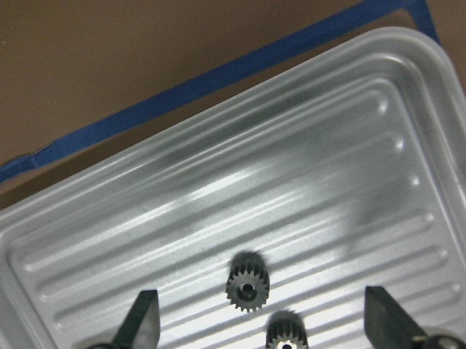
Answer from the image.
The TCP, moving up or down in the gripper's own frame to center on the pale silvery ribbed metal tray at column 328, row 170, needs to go 5.9 cm up.
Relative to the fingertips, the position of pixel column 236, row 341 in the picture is lower.
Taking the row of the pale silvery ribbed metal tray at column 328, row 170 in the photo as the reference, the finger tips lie below it.
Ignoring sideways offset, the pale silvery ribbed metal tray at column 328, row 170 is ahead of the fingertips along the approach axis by 0.9 cm.
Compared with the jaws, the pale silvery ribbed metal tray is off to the right.
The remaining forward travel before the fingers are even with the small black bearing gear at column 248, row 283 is 0.7 cm.
